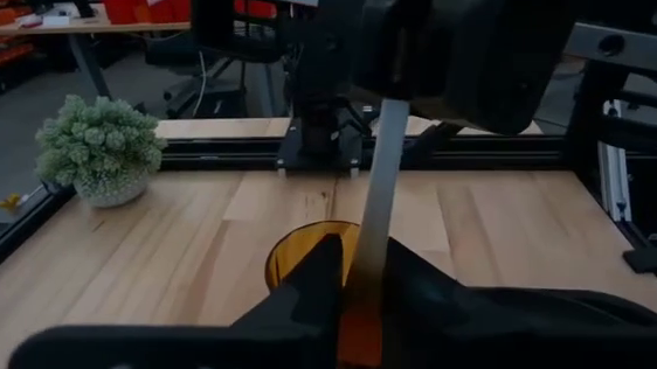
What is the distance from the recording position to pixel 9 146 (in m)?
2.82

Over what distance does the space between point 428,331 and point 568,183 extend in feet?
1.76

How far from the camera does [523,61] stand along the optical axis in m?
0.09

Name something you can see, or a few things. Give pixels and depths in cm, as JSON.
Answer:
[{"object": "silver shaft", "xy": [384, 176], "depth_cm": 9.1}, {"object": "amber cup", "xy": [297, 245], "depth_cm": 28.3}]

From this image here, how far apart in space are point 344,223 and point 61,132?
0.39 m

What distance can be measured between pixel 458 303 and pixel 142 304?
396 mm

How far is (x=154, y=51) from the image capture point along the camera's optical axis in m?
2.76

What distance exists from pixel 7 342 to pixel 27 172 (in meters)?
2.73

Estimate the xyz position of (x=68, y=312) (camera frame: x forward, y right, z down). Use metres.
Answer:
(0.381, -0.266, 0.131)

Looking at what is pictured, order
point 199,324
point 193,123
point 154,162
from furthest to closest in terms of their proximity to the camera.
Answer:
1. point 193,123
2. point 154,162
3. point 199,324

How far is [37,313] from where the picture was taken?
0.38 meters

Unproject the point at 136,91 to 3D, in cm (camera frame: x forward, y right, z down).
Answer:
(338.0, -171.8, -83.0)

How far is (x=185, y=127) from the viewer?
0.71 m

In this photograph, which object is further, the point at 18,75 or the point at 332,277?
the point at 18,75

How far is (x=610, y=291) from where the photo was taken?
360mm

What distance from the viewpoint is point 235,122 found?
720 mm

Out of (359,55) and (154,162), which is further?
(154,162)

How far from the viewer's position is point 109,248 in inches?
18.04
